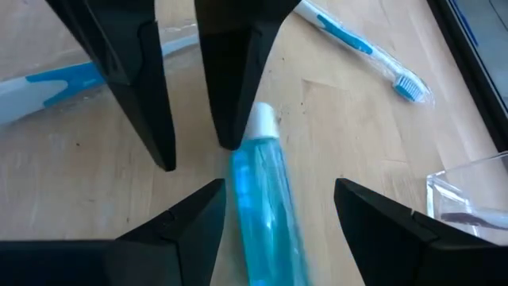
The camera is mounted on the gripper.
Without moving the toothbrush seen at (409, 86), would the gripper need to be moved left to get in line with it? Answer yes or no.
No.
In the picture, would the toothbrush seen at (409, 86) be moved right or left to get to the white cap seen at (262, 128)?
Left.
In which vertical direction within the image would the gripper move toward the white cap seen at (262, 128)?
Up.
